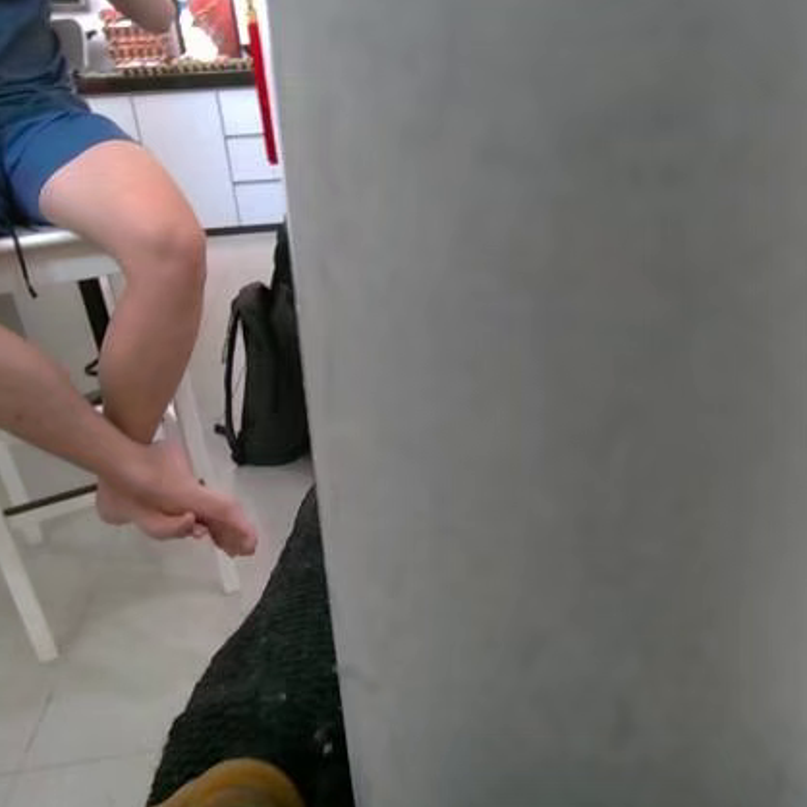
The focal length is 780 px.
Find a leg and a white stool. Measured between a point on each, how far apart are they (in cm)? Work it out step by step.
Leg: pixel (112, 194), depth ≈ 87.8 cm
White stool: pixel (60, 259), depth ≈ 94.5 cm
Difference in the image plane ≈ 11.1 cm
Depth difference = 94.5 - 87.8 = 6.7 cm
Total distance = √(difference in the image plane² + depth difference²) = √(11.1² + 6.7²) = 13.0 cm
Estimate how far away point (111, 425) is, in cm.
91.9
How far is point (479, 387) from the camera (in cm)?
4.9
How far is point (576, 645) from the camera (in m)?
0.054
